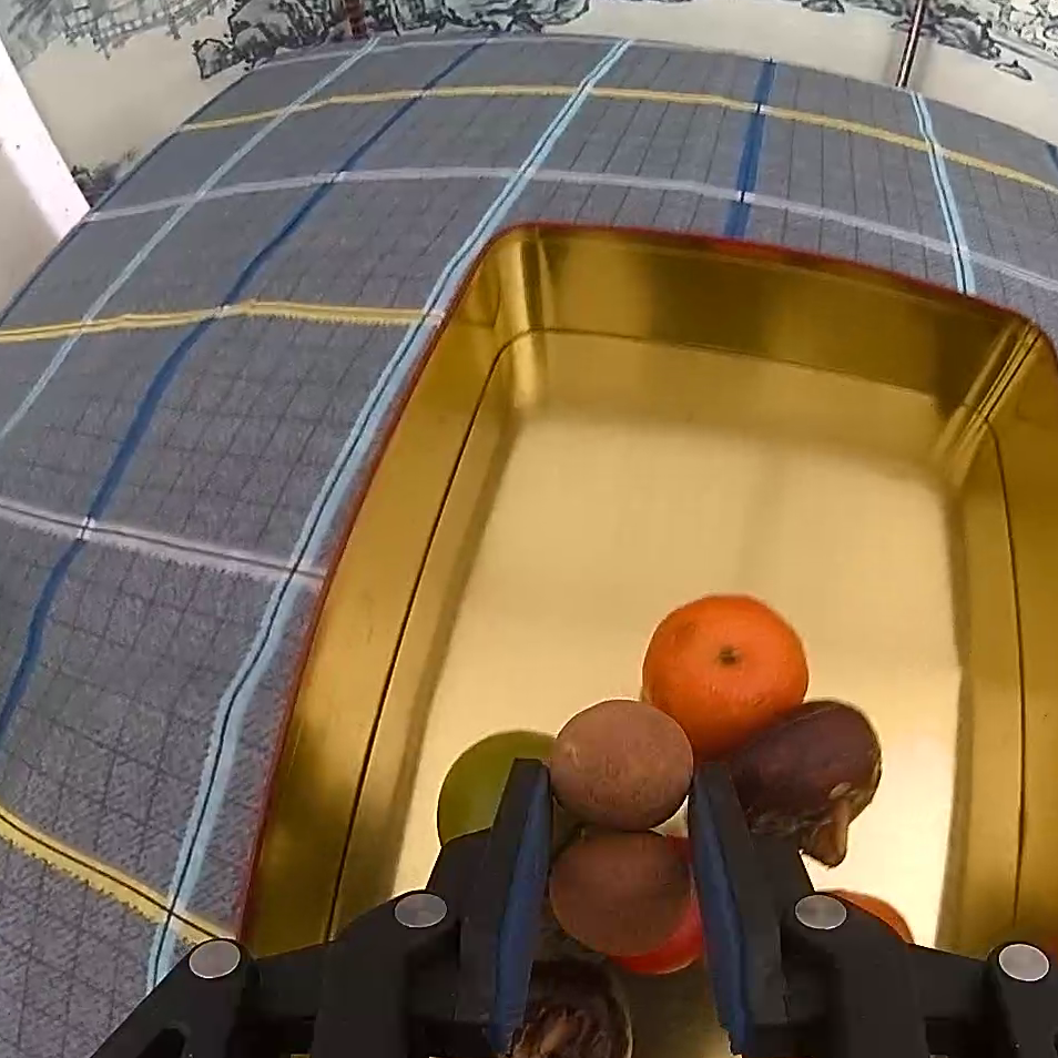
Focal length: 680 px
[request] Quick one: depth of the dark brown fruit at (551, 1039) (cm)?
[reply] 11.8
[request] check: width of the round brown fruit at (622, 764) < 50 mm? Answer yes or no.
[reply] yes
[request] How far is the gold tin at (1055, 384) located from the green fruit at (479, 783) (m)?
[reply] 0.188
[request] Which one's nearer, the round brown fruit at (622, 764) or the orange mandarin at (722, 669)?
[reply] round brown fruit
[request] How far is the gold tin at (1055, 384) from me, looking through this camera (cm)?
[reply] 16.2
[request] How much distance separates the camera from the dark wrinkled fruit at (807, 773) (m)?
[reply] 0.126
